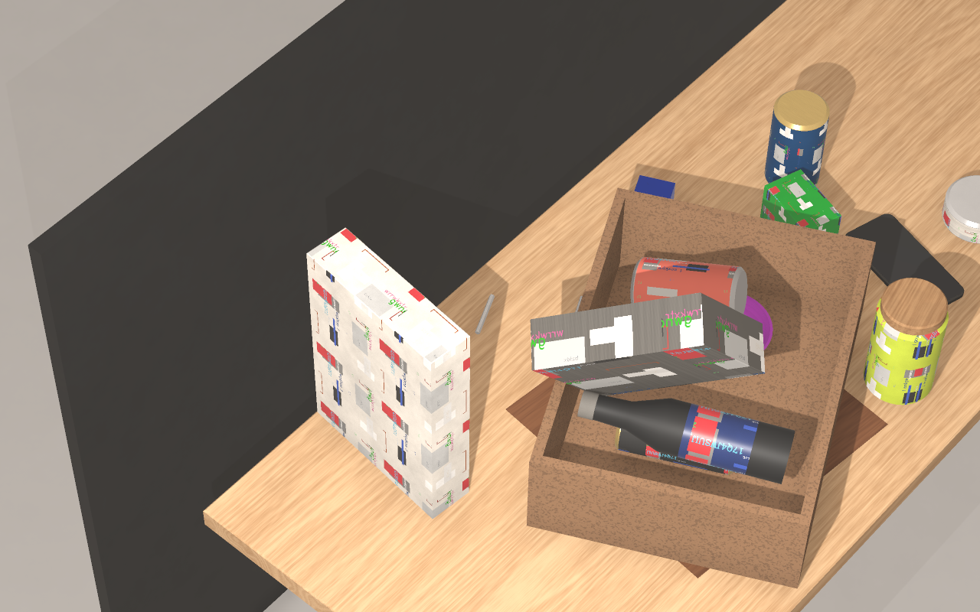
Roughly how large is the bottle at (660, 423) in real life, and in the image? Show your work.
Actual size ≈ 23.0 cm
Edge pixels: (580, 402), (788, 457)
Apparent size = √((788 - 580)² + (457 - 402)²) = 215 px
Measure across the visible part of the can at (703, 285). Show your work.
Actual size ≈ 13.0 cm
Edge pixels: (632, 279), (746, 290)
Apparent size = √((746 - 632)² + (290 - 279)²) = 115 px
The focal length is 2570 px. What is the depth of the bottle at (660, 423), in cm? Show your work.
Distance = focal length · actual size / apparent size = 2570 · 23.0 / 215 = 274.9 cm
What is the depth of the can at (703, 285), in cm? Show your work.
Distance = focal length · actual size / apparent size = 2570 · 13.0 / 115 = 290.5 cm
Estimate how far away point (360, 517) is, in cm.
280.5
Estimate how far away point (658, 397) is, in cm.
290.8
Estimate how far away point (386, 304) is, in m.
2.633
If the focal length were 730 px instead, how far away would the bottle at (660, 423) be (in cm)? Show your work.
Distance = focal length · actual size / apparent size = 730 · 23.0 / 215 = 78.1 cm
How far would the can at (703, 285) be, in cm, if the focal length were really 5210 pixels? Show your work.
Distance = focal length · actual size / apparent size = 5210 · 13.0 / 115 = 589.0 cm
